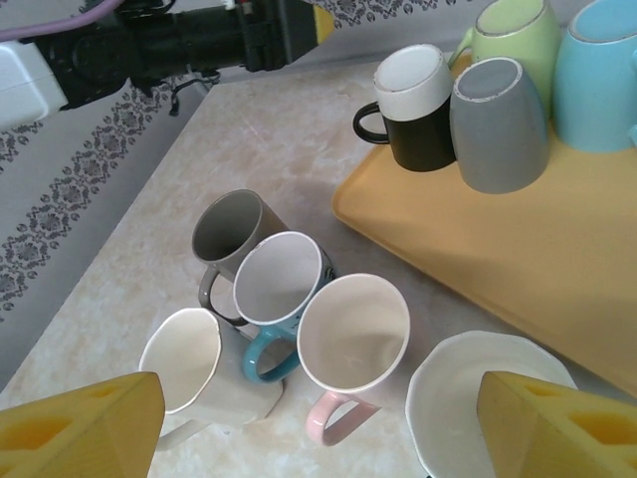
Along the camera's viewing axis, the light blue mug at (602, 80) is 29.2cm out.
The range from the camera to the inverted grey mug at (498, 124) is 31.0cm.
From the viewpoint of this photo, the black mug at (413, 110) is 36.8cm away.
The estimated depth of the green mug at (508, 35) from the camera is 32.7cm.
